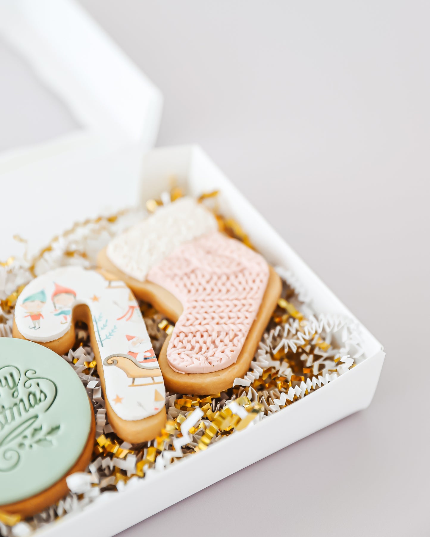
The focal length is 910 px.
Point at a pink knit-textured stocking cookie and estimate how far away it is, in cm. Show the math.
Pixel: (212, 300)
Endpoints: (200, 372), (220, 233)
Size in the image = √((220 - 200)² + (372 - 233)²) = 140 px
Real size ≈ 5.2 cm
Distance from the camera = focal length · real size / size in the image = 910 · 5.2 / 140 = 33.8 cm
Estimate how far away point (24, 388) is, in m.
0.300
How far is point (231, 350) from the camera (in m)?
0.318
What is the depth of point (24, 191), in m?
0.410
